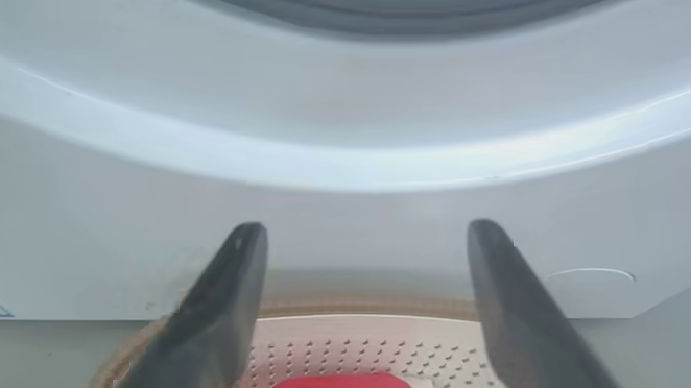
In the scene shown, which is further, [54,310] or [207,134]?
[54,310]

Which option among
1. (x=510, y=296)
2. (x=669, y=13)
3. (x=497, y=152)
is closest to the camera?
(x=510, y=296)

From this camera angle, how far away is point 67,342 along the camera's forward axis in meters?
0.43

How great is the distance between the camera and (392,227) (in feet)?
1.01

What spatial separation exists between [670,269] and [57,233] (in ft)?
1.39

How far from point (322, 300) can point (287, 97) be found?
14.2 centimetres

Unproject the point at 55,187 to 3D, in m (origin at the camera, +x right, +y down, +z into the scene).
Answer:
(-0.145, -0.003, 0.266)

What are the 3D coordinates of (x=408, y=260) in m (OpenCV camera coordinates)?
(0.042, 0.045, 0.344)

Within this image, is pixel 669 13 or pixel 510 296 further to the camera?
pixel 669 13

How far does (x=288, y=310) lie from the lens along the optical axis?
32.7 centimetres

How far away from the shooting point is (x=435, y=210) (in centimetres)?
29.3

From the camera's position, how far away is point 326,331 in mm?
344

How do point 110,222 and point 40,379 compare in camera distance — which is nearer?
point 110,222

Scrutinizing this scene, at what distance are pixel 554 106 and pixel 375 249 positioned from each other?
5.56 inches

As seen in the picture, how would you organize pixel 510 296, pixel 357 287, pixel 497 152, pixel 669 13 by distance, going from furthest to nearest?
pixel 357 287, pixel 497 152, pixel 669 13, pixel 510 296

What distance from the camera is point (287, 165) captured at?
10.58 inches

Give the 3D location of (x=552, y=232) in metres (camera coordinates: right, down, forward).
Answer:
(0.131, 0.024, 0.320)

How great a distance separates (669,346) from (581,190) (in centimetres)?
31.0

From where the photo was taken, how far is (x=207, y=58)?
0.23 m

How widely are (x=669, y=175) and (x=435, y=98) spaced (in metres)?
0.14

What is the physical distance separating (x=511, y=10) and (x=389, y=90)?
0.06 m

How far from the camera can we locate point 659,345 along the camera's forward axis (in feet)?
1.57

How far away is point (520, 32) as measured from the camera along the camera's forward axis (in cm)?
21.6
